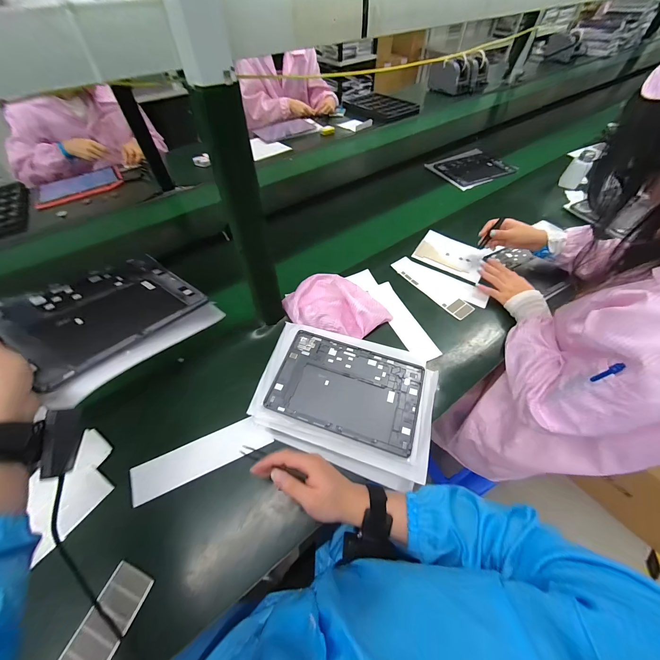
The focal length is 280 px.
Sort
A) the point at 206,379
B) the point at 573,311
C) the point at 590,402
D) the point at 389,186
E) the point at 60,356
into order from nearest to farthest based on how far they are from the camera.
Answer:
the point at 60,356 < the point at 590,402 < the point at 573,311 < the point at 206,379 < the point at 389,186

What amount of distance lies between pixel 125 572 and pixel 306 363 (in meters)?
0.385

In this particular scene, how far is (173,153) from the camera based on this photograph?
133.6 cm

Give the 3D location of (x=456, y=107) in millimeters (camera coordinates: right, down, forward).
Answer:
(746, -1310, 1660)

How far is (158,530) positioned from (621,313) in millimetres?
711

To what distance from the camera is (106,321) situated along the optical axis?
0.413 meters

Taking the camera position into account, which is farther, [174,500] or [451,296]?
[451,296]

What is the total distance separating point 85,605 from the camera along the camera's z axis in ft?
1.165

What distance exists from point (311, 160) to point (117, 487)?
4.641 feet

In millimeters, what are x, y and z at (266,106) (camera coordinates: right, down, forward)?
(-316, -1112, 1403)

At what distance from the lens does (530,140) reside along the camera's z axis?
114.6cm

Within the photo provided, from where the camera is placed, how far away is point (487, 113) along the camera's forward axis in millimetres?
1784

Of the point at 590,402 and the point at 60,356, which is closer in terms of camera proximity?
the point at 60,356

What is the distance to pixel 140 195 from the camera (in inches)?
40.07

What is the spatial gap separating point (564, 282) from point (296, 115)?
1419 mm

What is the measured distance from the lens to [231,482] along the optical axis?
0.452 m

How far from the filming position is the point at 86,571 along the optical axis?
36.9 centimetres

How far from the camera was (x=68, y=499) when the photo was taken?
0.410m

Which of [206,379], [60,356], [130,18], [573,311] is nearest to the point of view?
[130,18]

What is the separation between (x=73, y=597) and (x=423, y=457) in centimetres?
49.8

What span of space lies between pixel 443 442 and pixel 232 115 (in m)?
0.775

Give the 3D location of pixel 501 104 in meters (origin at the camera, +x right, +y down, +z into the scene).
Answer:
(1.057, -1.389, 1.742)

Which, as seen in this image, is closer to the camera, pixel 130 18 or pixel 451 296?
pixel 130 18
